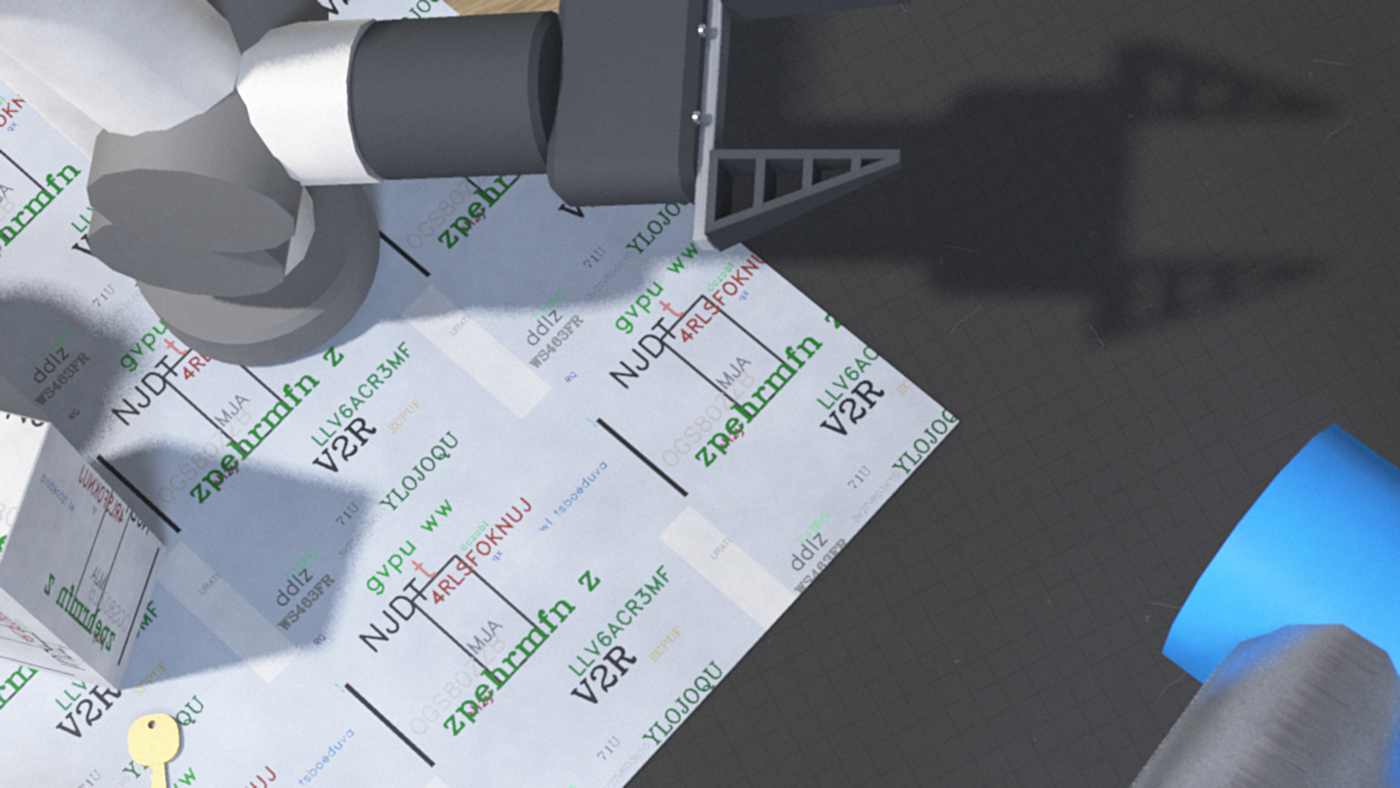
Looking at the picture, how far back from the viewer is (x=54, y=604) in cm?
123.2

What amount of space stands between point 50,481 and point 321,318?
0.179 metres

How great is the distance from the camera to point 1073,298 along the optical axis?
4.388ft

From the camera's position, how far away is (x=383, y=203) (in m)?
1.387

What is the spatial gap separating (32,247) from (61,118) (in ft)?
0.741

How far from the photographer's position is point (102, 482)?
4.109 ft

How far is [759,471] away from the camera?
4.346 ft

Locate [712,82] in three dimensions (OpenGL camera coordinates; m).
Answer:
(0.005, 0.115, -1.148)

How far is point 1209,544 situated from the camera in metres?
1.294

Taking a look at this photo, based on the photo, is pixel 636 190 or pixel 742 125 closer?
pixel 636 190

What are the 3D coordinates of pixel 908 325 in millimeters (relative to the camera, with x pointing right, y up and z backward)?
(90, 29, -1341)

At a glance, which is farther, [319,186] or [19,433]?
[319,186]

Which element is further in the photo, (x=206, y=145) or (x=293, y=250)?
(x=293, y=250)

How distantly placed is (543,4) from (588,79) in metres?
1.313

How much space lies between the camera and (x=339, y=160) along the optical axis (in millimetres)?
1176

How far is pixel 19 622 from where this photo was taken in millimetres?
1234

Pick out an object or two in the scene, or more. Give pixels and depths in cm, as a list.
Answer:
- key (154,745): 130.9 cm

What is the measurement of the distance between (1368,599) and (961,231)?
48.9 centimetres
